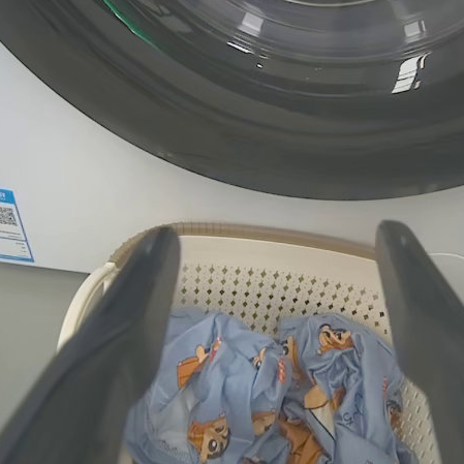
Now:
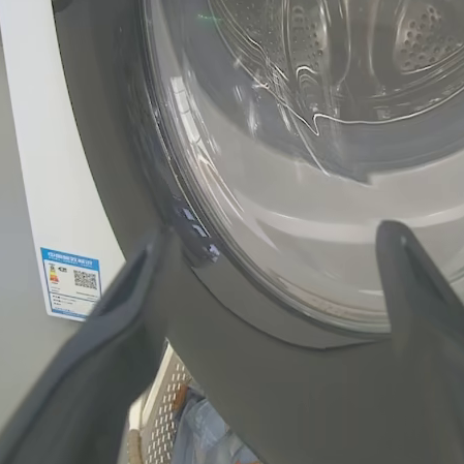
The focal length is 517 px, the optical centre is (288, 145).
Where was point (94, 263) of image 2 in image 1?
[8, 194]
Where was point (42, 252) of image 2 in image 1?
out of view
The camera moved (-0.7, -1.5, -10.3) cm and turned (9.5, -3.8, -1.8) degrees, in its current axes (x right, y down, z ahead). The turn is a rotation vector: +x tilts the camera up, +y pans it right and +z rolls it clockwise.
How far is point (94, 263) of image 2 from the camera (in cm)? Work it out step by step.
Same point in image 1: (8, 194)
Lens distortion: small
Corrected for the turn = (8, 194) rotated by (-9.5, 3.8, 1.8) degrees = (41, 271)
Disparity in x = 41 − 94 = -53 px
Pixels from centre = 41 − 288 = -247 px
Depth = (focal length × move right − pixels from centre × move ahead) / disparity = (517 × (-0.7) − (-247) × (-10.3)) / (-53) = (-361.9 − 2544.1) / (-53) = -2906 / (-53) = 54.8 cm
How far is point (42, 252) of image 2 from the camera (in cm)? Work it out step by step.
Same point in image 1: out of view, so can't triangulate
Estimated depth ≈ 55.5 cm
